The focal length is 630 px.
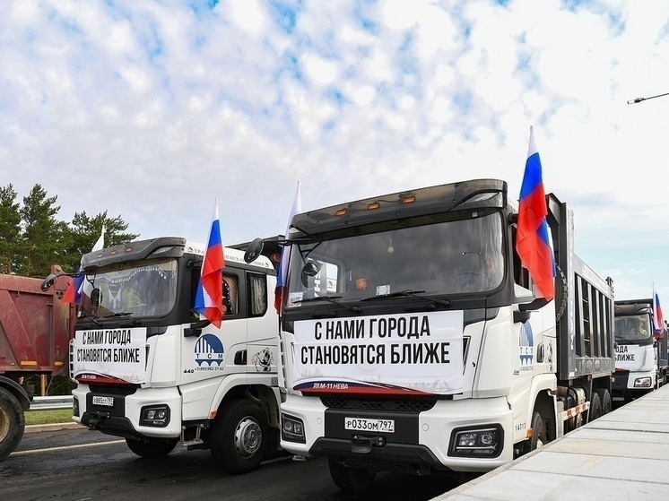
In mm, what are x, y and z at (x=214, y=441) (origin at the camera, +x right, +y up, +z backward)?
(-1363, -2175, -7160)

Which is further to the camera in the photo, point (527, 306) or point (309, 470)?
point (309, 470)

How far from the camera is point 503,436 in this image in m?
4.53

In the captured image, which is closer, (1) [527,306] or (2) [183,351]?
(1) [527,306]

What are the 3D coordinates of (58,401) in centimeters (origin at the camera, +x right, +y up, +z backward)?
(-546, -300, -1245)

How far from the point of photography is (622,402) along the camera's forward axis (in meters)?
17.5

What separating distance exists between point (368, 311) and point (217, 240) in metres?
2.49

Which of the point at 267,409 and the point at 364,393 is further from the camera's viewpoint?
the point at 267,409

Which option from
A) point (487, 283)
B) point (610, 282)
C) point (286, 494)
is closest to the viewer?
point (487, 283)

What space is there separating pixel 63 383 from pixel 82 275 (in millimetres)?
25548

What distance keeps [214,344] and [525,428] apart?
367cm

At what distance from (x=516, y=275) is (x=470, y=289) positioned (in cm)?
44

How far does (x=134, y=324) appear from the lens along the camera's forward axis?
6.91m

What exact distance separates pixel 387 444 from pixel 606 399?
7247 mm

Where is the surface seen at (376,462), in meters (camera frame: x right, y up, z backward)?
(0.33, -1.66, -4.95)

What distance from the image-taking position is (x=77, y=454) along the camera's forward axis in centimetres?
873

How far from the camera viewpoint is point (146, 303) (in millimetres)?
6996

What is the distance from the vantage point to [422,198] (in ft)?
16.8

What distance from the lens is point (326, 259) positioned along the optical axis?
18.3 ft

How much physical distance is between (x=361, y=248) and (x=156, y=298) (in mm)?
2752

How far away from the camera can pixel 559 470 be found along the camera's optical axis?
13.5ft

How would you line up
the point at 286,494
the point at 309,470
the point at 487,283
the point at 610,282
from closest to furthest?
1. the point at 487,283
2. the point at 286,494
3. the point at 309,470
4. the point at 610,282

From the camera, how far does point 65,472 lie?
7.40 metres
